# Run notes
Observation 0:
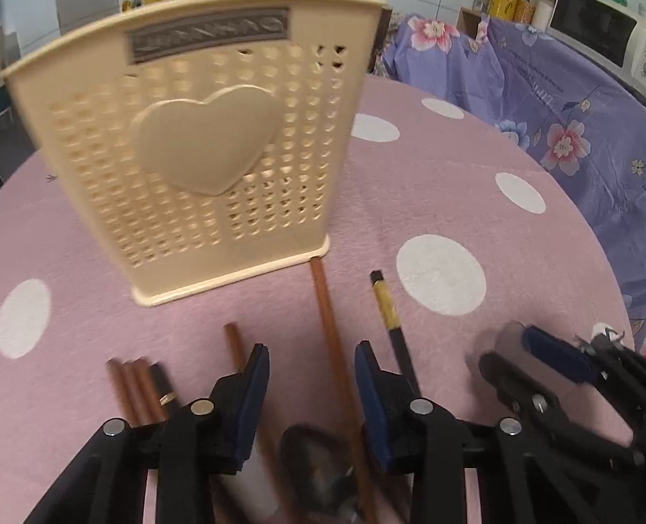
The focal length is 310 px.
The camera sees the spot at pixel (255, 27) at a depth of 7.5 cm.
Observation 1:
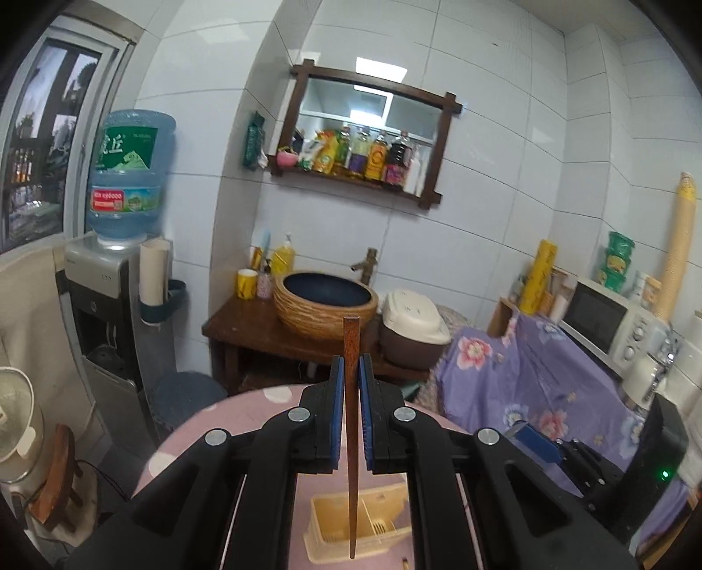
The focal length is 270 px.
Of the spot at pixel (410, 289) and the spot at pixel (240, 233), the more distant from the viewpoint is the spot at pixel (410, 289).
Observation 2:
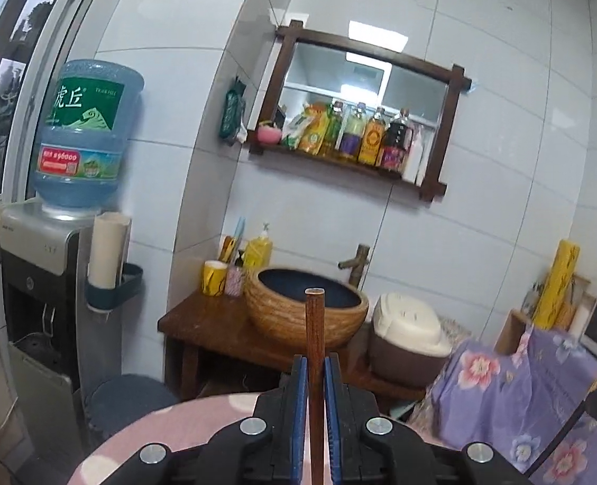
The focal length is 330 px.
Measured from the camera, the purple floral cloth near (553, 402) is 71.9 cm away.
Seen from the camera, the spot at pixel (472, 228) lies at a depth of 117.4 cm.
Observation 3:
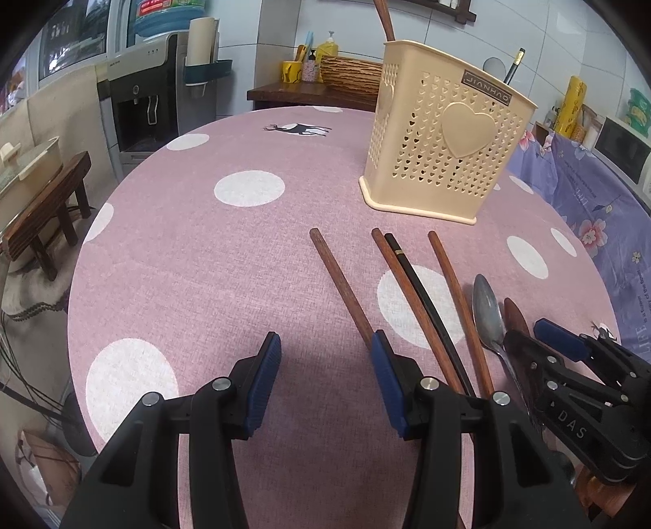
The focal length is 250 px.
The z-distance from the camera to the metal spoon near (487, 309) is 14.5 cm.
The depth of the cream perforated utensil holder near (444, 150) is 17.7 cm.
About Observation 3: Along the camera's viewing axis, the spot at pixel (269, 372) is 9.3 cm out.
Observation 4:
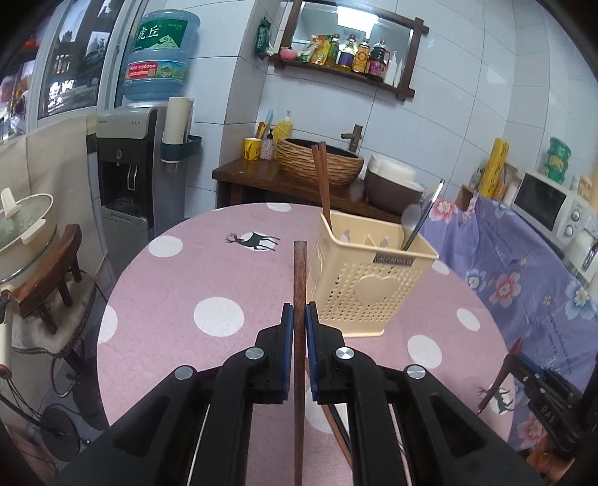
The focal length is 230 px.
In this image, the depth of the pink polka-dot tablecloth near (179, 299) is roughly 29.6 cm.
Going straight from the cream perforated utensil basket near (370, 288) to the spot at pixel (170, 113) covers 77.6 cm.
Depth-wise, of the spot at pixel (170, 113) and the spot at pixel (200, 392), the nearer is the spot at pixel (200, 392).
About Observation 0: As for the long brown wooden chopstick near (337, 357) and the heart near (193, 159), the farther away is the long brown wooden chopstick.
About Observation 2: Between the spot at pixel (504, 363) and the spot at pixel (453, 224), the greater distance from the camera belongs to the spot at pixel (453, 224).
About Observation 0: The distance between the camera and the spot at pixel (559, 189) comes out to 31.7 cm.
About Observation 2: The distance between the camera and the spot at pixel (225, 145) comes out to 105.4 cm.
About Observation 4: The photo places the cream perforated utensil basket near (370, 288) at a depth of 25.3 cm.
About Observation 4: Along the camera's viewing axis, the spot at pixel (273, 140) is 104.6 cm out.
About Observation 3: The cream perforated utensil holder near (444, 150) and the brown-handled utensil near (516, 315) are 14.7 cm apart.
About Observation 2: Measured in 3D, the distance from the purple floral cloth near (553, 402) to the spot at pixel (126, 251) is 146.1 cm.
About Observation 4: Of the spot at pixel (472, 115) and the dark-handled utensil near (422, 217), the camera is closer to the dark-handled utensil near (422, 217).
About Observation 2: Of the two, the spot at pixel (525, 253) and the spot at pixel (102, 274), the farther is the spot at pixel (525, 253).
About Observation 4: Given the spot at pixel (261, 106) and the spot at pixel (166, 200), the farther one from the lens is the spot at pixel (261, 106).
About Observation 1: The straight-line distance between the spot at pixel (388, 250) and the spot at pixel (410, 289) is 22.0 cm.
